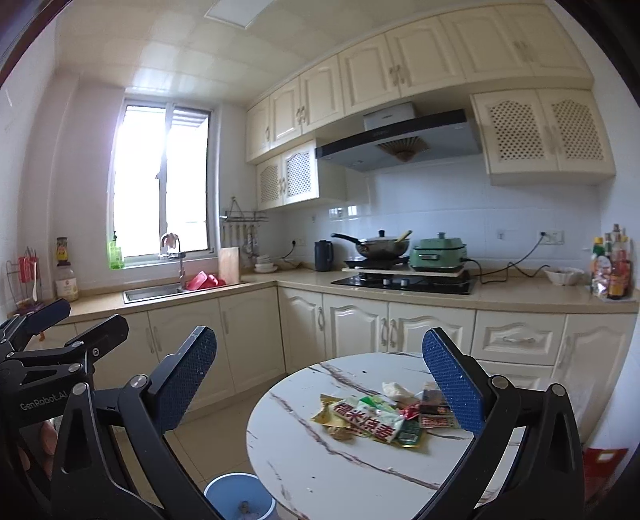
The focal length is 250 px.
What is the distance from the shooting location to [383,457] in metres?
0.30

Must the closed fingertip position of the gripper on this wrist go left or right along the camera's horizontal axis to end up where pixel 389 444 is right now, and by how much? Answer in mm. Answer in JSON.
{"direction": "right", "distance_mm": 126}

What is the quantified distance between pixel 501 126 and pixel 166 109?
8.150ft

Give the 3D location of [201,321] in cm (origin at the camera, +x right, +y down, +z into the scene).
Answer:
(-65.4, 35.9, 126.4)

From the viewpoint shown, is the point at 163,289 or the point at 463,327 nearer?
the point at 463,327

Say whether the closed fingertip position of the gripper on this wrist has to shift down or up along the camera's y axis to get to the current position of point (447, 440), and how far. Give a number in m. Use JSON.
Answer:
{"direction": "down", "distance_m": 0.285}

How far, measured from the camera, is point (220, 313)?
4.461ft

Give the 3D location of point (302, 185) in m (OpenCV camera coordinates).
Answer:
(-0.106, -0.542, 1.791)

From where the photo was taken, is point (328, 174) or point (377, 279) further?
point (328, 174)

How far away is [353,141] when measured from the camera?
123.0cm

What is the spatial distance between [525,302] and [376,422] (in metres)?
0.77

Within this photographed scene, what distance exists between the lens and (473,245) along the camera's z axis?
4.215 ft

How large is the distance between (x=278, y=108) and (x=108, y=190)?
1494 mm

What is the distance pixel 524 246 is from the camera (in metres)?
1.06

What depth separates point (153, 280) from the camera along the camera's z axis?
4.912 ft

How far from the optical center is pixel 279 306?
5.478 feet

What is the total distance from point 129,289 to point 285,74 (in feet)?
6.73

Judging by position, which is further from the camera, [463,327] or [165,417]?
[463,327]

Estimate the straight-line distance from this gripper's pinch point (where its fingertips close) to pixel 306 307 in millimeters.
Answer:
1382

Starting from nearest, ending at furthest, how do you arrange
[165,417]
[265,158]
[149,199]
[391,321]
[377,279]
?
[165,417], [391,321], [377,279], [149,199], [265,158]

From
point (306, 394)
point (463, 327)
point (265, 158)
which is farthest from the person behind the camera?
point (265, 158)

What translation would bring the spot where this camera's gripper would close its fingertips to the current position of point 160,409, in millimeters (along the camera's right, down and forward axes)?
(-54, 14, -70)

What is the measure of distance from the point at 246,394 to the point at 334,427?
4.506 feet

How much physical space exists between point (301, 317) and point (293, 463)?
1.23 metres

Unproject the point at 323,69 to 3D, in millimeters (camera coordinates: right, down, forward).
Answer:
(47, -1352, 1394)

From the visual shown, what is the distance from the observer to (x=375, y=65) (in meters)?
1.11

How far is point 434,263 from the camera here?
1.02 metres
